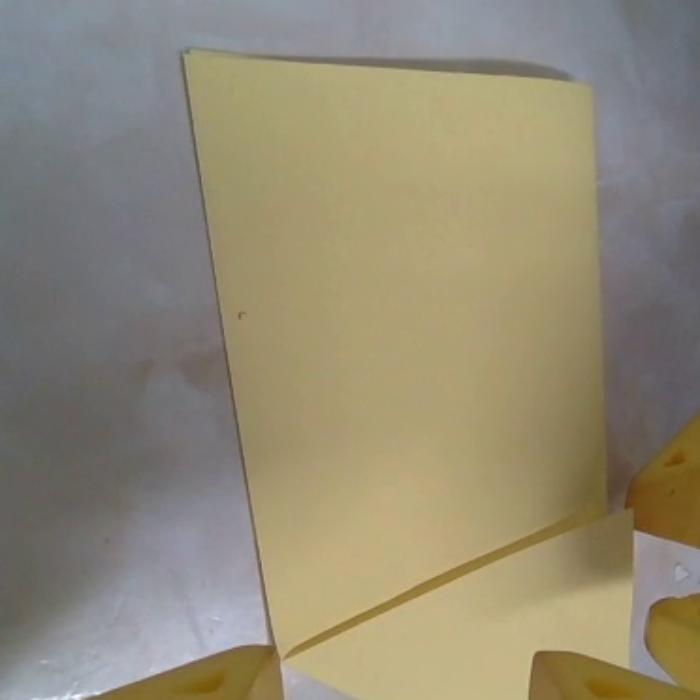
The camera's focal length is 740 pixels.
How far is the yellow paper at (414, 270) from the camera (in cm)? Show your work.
True size ≈ 10.0 cm
Opposite edges: (385, 67), (457, 567)
Size in the image = √((457 - 385)² + (567 - 67)²) = 505 px
Distance from the camera = focal length × true size / size in the image = 740 × 10.0 / 505 = 14.7 cm
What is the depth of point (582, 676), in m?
0.08
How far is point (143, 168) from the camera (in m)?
0.11
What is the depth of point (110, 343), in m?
0.10
